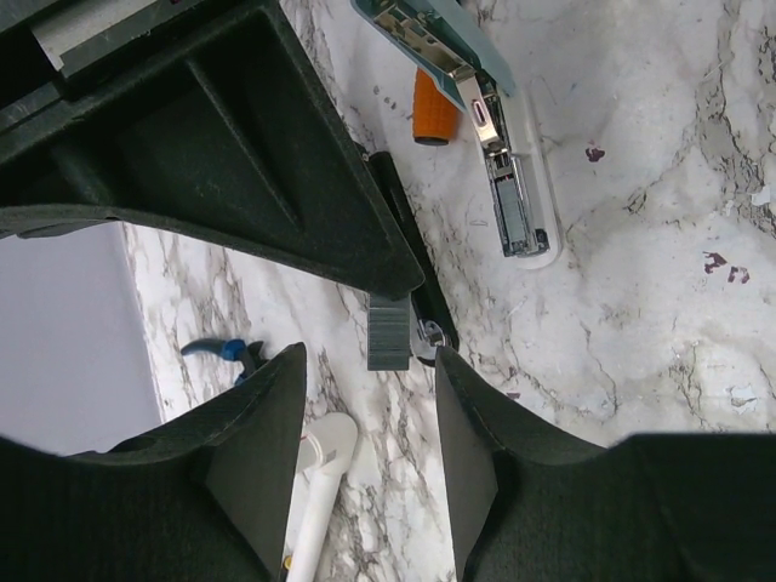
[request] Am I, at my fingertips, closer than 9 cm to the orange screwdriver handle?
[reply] No.
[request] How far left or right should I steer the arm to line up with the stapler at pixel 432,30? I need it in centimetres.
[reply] It comes to 2.5 cm right.
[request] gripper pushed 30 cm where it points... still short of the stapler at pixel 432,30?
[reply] No.
